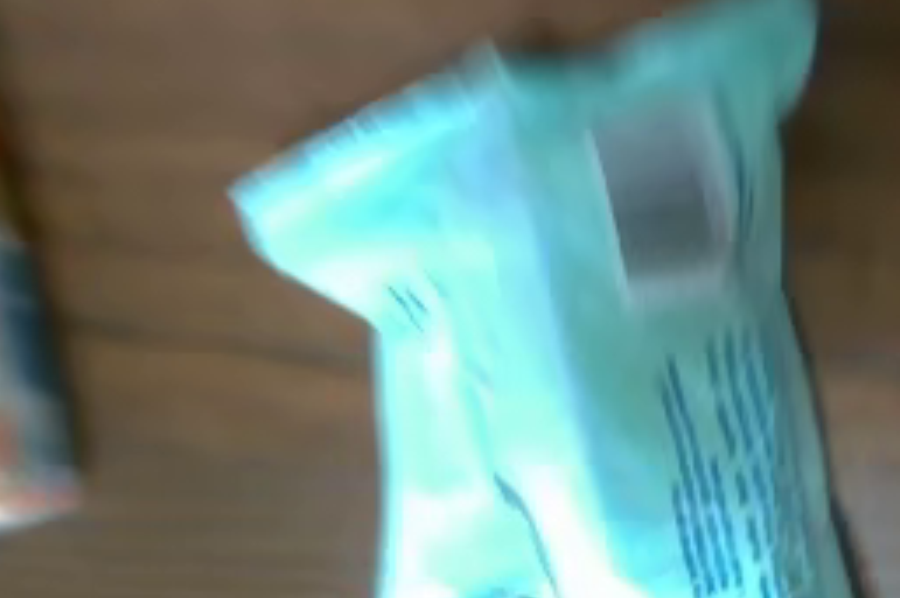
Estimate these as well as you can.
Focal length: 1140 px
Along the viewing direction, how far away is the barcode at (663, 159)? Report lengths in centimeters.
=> 15.7 centimeters
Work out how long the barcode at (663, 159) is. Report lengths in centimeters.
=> 2.4 centimeters
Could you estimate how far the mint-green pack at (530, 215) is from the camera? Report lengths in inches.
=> 6.2 inches
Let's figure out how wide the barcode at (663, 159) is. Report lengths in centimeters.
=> 1.7 centimeters
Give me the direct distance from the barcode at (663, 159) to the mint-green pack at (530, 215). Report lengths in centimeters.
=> 2.0 centimeters
